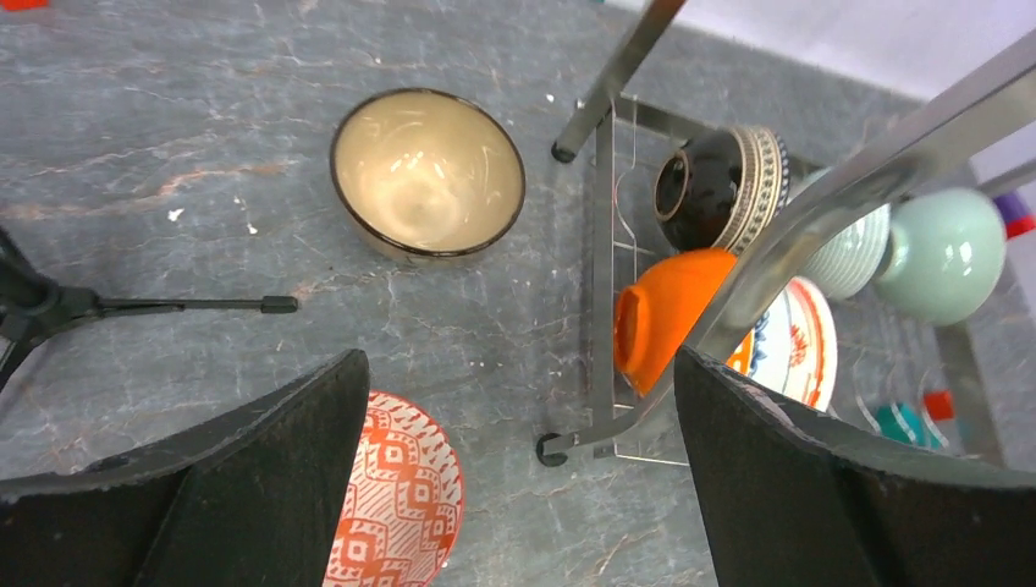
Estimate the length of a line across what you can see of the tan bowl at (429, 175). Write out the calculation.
Real size ~ 12.9 cm
Opposite edges: (344, 121), (512, 224)
Size in pixels = sqrt((512 - 344)**2 + (224 - 121)**2) = 197 px
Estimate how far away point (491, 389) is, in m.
0.38
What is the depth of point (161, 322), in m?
0.32
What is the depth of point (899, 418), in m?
0.48
